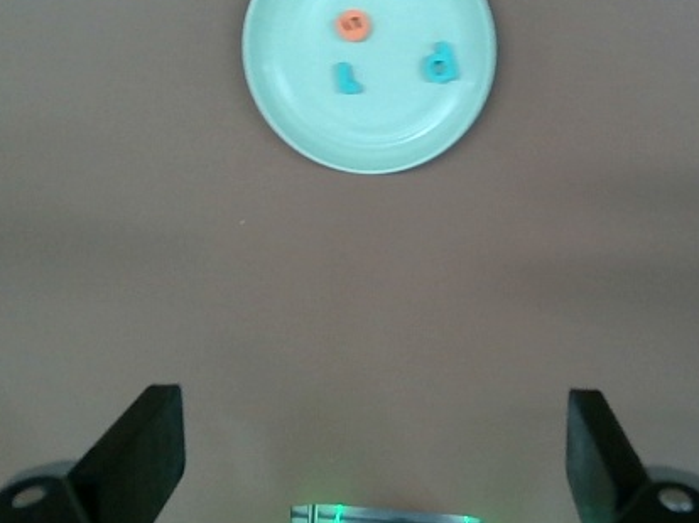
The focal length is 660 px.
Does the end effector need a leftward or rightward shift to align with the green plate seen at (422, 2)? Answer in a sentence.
That's right.
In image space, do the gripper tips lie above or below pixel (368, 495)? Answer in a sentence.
The gripper tips appear above pixel (368, 495) in the picture.
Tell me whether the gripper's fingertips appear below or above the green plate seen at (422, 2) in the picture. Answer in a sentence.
The gripper's fingertips appear below the green plate seen at (422, 2) in the picture.
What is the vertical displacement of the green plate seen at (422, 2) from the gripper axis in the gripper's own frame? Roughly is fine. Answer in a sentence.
I'd say 149 millimeters up.
